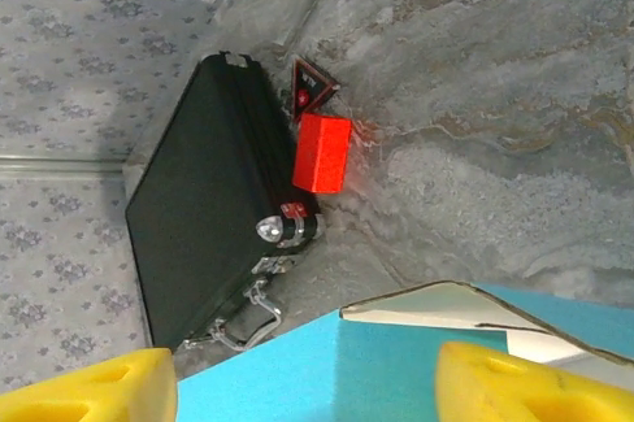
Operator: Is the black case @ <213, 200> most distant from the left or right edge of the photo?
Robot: right
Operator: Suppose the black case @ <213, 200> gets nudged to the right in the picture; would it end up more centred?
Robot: yes
